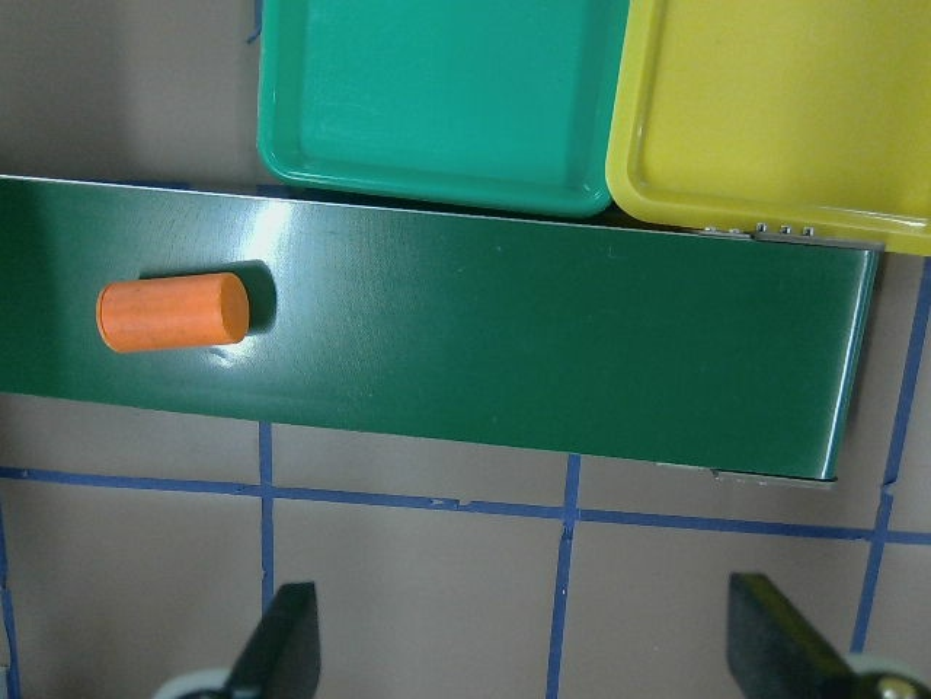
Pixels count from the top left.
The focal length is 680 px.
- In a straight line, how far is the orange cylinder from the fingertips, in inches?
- Approximately 13.3 in
